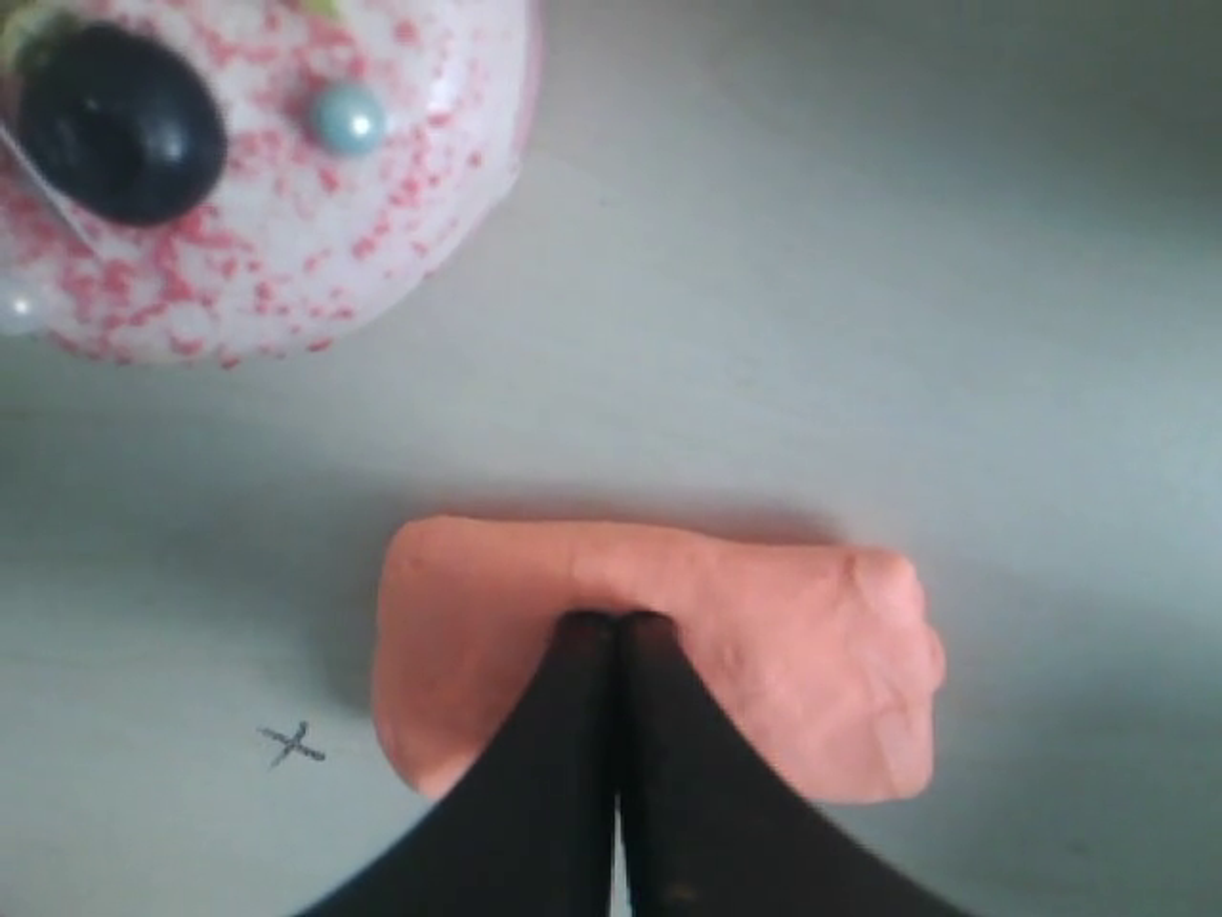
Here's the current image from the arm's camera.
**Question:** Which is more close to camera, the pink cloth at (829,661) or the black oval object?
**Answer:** the black oval object

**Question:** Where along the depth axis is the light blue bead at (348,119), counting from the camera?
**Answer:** 0.076 m

